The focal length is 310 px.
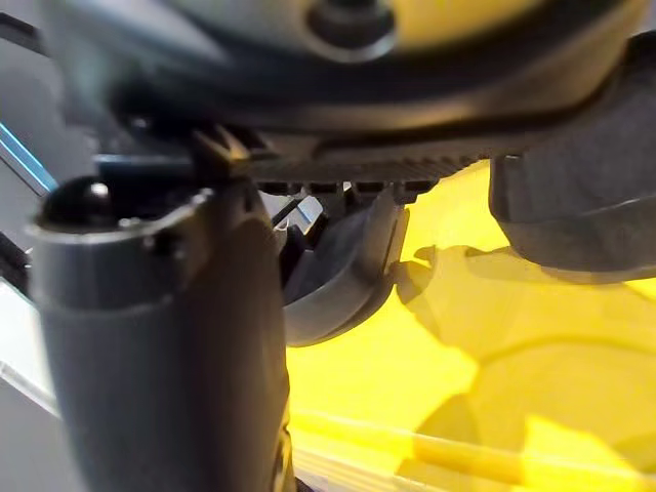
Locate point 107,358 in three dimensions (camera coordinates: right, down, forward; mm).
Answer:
(-30, 13, 39)

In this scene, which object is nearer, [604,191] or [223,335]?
[223,335]

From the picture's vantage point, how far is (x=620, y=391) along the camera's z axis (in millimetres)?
120

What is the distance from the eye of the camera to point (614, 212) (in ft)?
0.471

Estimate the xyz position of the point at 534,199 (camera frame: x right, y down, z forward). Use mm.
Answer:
(113, -31, 177)

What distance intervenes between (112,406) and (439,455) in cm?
15.0

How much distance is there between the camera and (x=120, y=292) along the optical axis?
0.039 metres

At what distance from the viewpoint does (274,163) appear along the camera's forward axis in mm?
65

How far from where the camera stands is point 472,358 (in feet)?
0.553

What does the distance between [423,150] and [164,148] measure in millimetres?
46

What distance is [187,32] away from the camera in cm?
4.1

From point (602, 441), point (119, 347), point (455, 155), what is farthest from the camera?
point (602, 441)

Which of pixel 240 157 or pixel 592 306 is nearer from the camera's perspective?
pixel 240 157

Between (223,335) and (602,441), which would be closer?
(223,335)

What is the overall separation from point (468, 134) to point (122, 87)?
0.191 ft

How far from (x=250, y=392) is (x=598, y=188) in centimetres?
18.8

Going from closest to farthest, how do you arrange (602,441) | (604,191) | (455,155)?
(455,155)
(602,441)
(604,191)

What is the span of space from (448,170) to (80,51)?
0.069 metres

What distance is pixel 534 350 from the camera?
0.503 ft

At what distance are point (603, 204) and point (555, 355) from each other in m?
0.076

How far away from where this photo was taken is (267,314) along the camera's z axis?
2.35 inches

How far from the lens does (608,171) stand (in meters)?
0.157

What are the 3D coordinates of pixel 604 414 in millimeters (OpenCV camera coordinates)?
(103, 62, 117)
